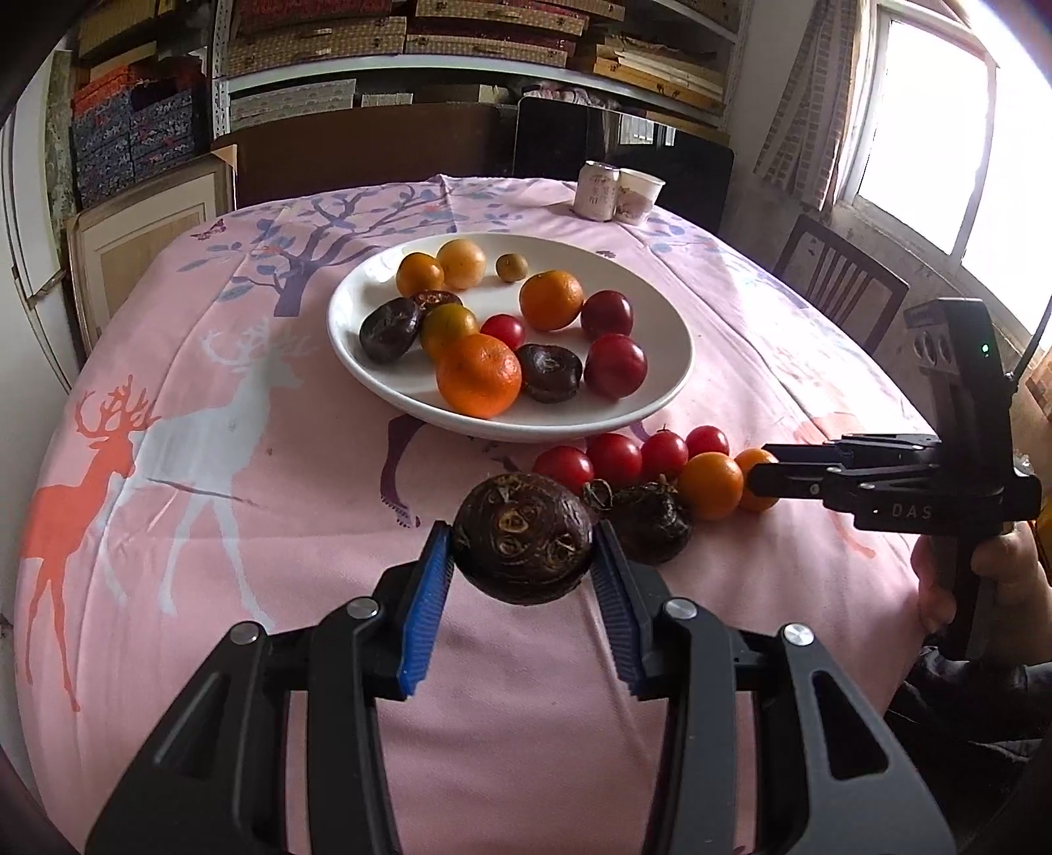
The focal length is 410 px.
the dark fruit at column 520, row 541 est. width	4 centimetres
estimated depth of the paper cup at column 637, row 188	52 centimetres
